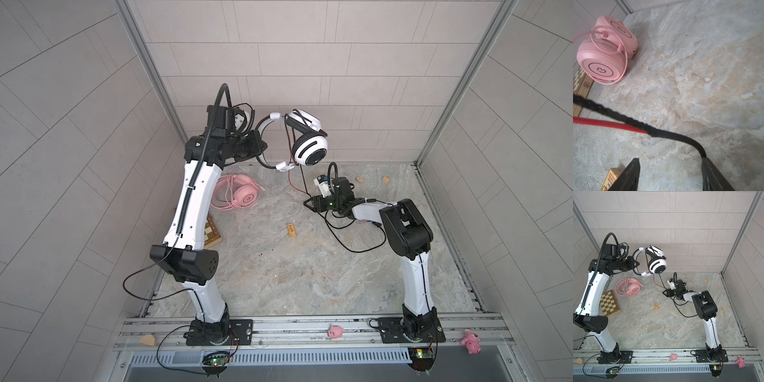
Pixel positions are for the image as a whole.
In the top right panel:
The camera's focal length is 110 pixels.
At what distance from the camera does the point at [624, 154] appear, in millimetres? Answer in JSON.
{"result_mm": 184}
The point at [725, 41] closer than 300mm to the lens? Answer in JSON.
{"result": true}
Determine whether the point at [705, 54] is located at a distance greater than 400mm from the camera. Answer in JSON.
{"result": false}
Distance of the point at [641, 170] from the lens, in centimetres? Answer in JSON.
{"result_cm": 15.4}
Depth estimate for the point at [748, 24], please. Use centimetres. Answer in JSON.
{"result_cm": 16.4}
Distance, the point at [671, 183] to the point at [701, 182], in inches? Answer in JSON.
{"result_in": 1.5}
